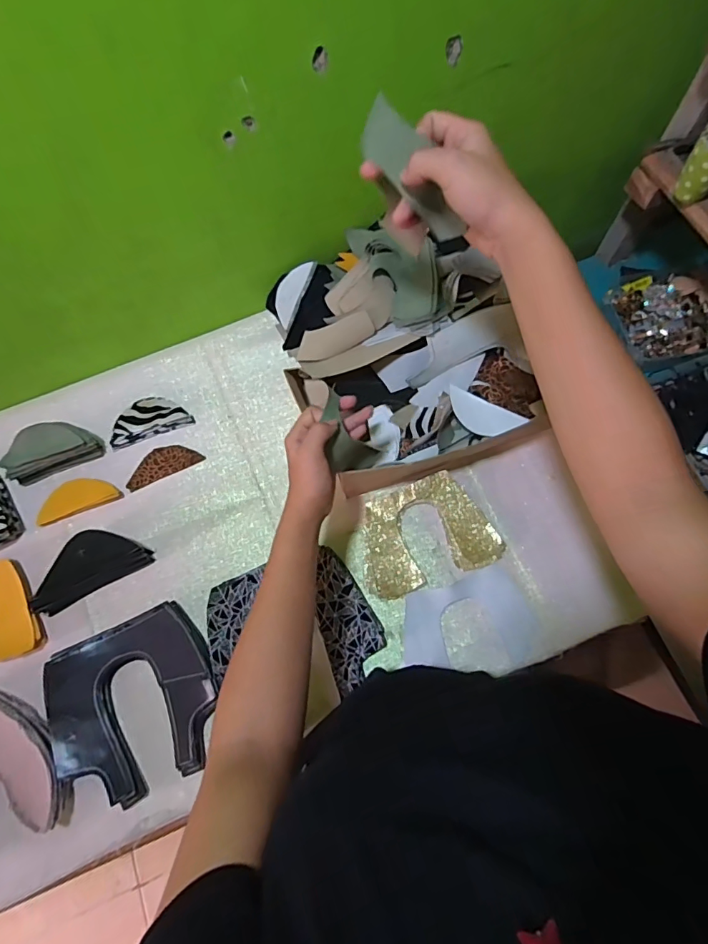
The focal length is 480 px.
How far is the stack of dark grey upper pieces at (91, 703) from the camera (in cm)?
55.0
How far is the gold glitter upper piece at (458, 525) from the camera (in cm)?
60.8
